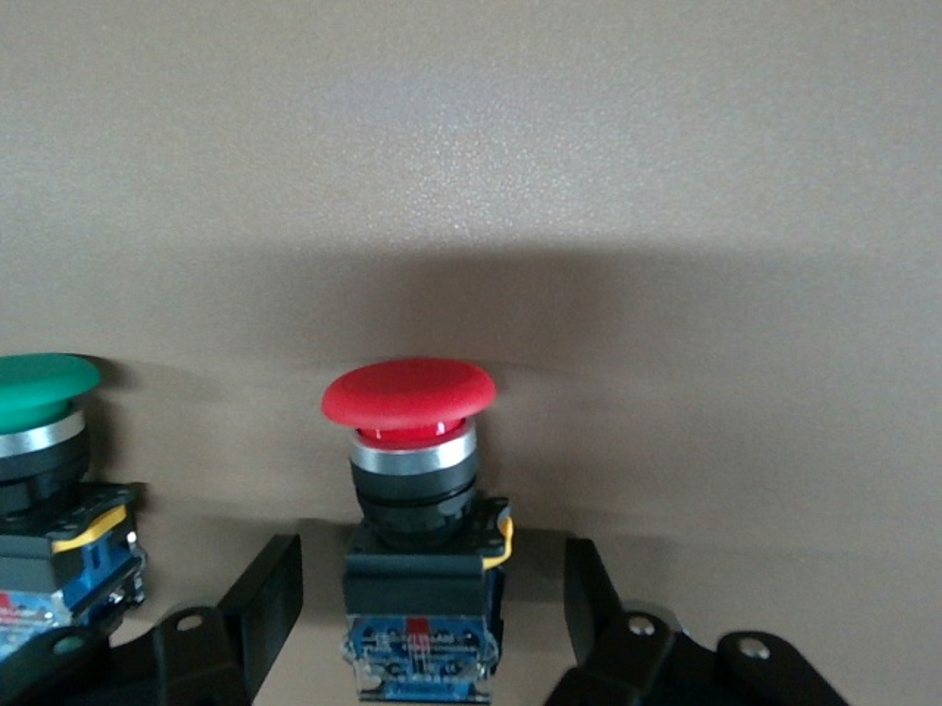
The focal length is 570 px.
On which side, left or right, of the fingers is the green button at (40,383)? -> Left.
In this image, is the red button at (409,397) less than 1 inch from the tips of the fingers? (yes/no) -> No.
